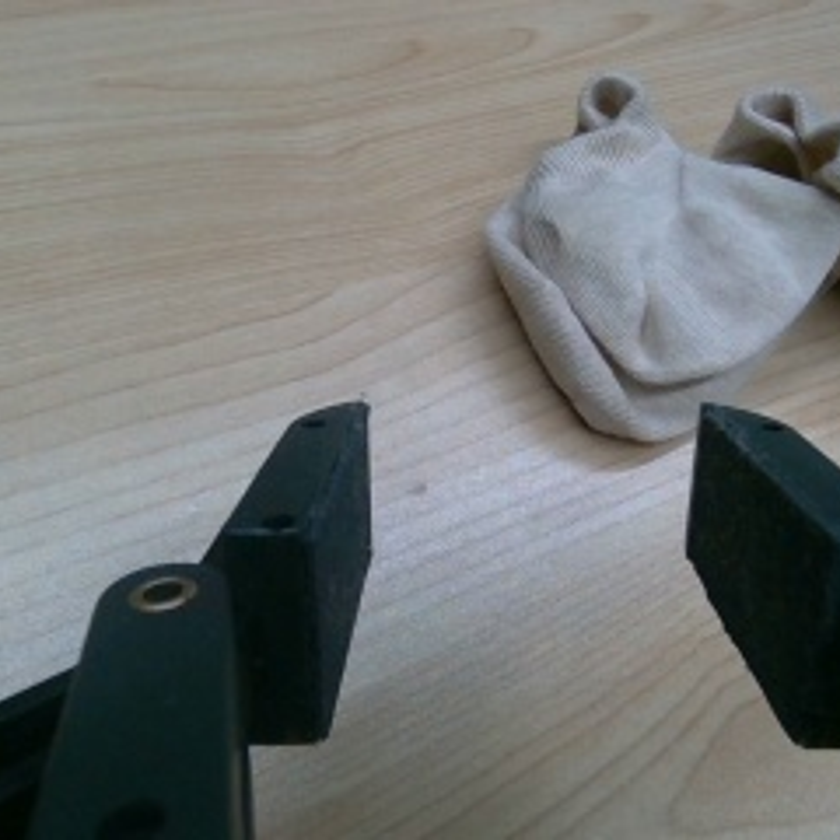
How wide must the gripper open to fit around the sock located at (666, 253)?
About 67 millimeters.
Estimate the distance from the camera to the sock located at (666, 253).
Close to 172 millimeters.
